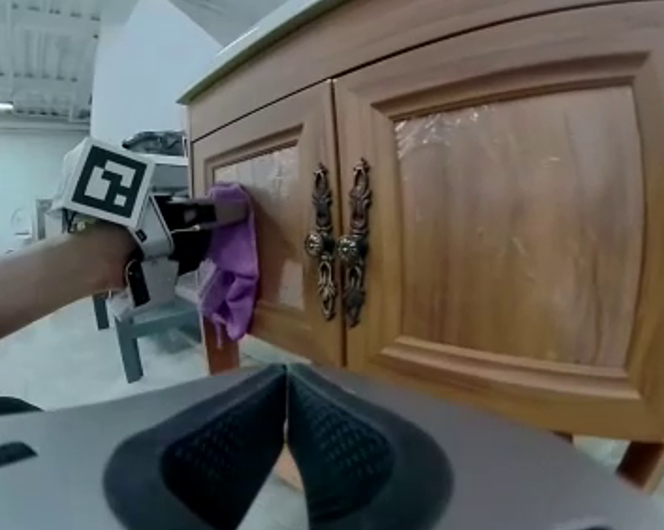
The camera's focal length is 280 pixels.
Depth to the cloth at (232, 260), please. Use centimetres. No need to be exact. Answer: 32 centimetres.
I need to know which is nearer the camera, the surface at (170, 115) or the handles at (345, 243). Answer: The handles at (345, 243).
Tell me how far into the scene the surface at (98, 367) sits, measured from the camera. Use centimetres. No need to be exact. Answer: 92 centimetres.
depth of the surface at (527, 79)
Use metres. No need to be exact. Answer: 0.15 metres.
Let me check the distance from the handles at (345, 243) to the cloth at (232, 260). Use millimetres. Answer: 157 millimetres.
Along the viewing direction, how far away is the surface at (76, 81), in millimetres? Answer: 2722 millimetres.
